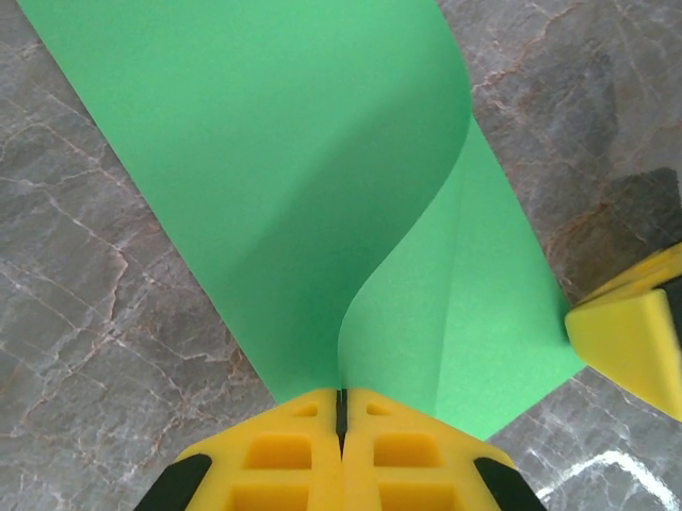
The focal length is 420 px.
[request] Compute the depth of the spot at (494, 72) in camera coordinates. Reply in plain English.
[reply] Relative to the camera, the spot at (494, 72) sits at a depth of 12.8 centimetres.
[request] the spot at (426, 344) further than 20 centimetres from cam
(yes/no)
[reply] no
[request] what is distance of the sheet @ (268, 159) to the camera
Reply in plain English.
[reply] The camera's distance to the sheet @ (268, 159) comes out to 11.7 centimetres.
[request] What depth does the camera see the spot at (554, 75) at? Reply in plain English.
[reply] In this image, the depth of the spot at (554, 75) is roughly 13.3 centimetres.
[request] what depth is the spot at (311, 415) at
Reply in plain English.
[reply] From where the picture was taken, the spot at (311, 415) is about 8.0 centimetres away.
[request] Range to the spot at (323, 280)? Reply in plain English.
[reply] The picture puts the spot at (323, 280) at a depth of 12.2 centimetres.
